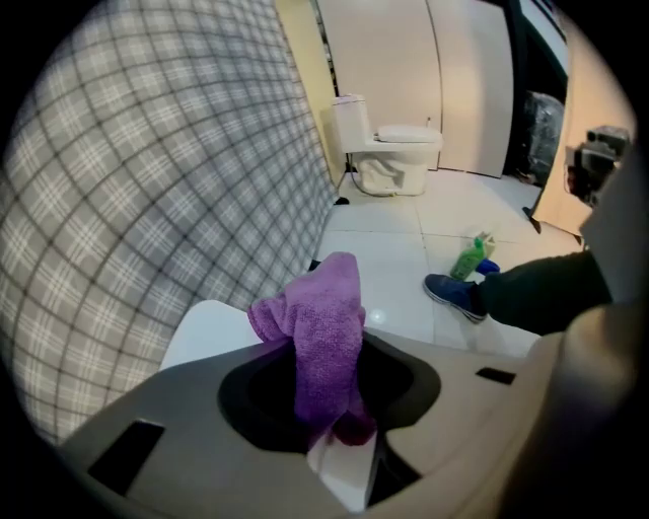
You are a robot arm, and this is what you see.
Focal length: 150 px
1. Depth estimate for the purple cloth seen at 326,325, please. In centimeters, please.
7.5 centimetres or so.
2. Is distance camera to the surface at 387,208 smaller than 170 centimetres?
Yes
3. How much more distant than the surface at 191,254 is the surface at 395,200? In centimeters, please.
58.8 centimetres, approximately.
